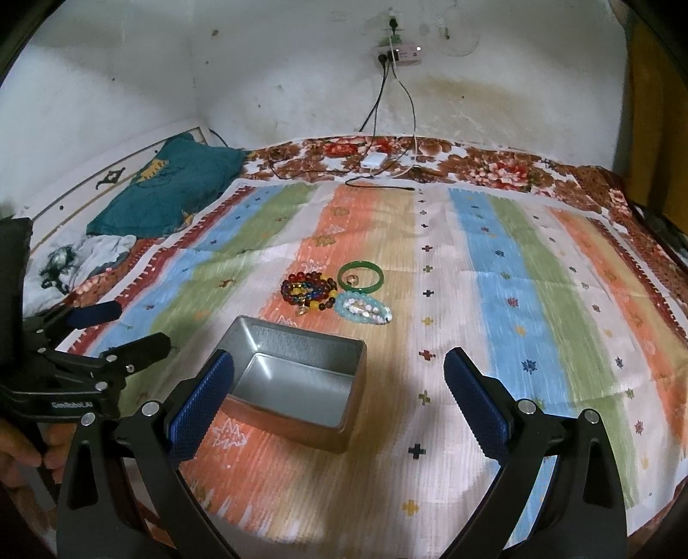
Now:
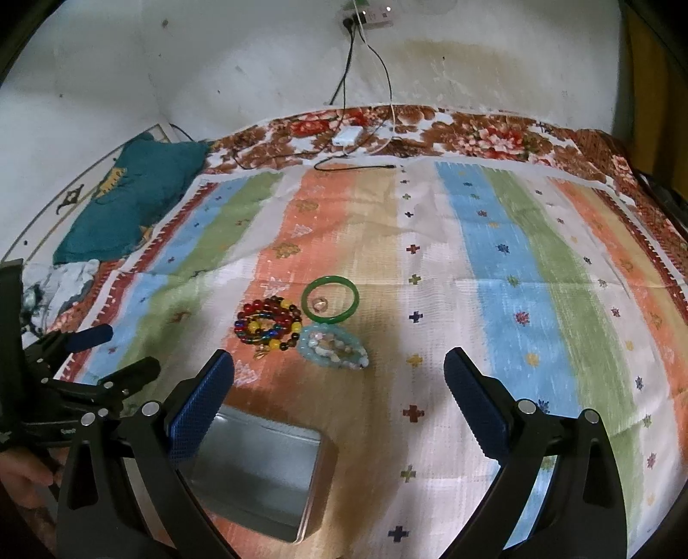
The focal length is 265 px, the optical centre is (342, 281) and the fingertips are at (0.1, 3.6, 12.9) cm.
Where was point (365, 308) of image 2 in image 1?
[388, 285]
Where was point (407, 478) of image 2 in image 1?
[424, 401]
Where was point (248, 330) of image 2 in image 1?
[292, 293]
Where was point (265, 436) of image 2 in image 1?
[304, 368]
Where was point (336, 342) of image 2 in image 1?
[365, 306]
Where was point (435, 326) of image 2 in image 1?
[443, 300]
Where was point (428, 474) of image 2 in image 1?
[440, 400]
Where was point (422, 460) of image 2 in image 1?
[435, 388]
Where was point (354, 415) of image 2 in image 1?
[380, 354]
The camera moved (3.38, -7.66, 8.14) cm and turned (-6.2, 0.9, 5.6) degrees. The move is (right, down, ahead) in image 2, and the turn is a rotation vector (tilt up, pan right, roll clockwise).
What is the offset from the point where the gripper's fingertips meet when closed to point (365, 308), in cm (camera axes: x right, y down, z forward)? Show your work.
Match in image 1: (388, 285)
Lens distortion: small
With the camera's turn undone = (388, 285) rotated by (6.2, -0.9, -5.6) degrees = (383, 252)
Parallax in y = 252 - 308 = -56 px
Pixels from centre = 252 - 281 = -29 px
Depth = (focal length · move down - pixels from centre · move ahead) / parallax = (265 · (-7.66) - (-29) · 8.14) / (-56) = (-2029.9 - (-236.06)) / (-56) = -1793.84 / (-56) = 32.0 cm
Right of the camera = (x - centre x) · depth / focal length = (365 - 342) · 32.0 / 265 = 2.8 cm
Down from the camera = (y - centre y) · depth / focal length = (308 - 281) · 32.0 / 265 = 3.3 cm
Offset = (right, down, depth) - fingertips = (2.8, 3.3, 32.0) - (0.1, 3.6, 12.9) = (2.7, -0.3, 19.1) cm
Is that point where the fingertips would close? no
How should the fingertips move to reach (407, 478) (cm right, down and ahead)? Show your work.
Match in image 1: (424, 401)
Lens distortion: too large to triangulate
Depth by eye ≈ 17.2 cm
Right of the camera ≈ 5.4 cm
Down from the camera ≈ 16.5 cm
Offset = (right, down, depth) - fingertips = (5.4, 16.5, 17.2) - (0.1, 3.6, 12.9) = (5.3, 12.9, 4.3) cm
Is that point where the fingertips would close? no
